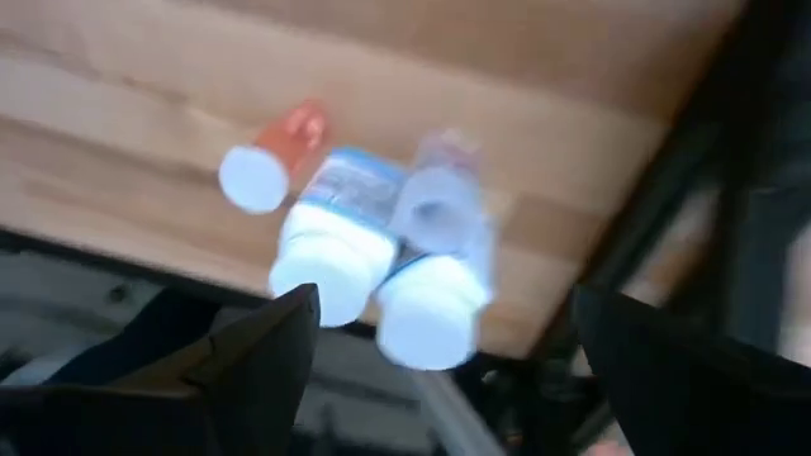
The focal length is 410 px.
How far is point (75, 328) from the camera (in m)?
1.92
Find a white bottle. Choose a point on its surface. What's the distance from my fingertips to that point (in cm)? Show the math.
Where the fingertips would meet: at (453, 298), depth ≈ 10.9 cm
White bottle: at (338, 238), depth ≈ 16.8 cm
Ahead = object depth - fingertip depth = 16.8 - 10.9 = 5.9 cm
Right of the fingertips ≈ -4.1 cm
Down from the fingertips ≈ -1.4 cm
Distance = √(ahead² + right² + down²) = √(5.9² + (-4.1)² + (-1.4)²) = 7.3 cm
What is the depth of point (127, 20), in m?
0.19
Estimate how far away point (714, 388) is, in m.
0.06
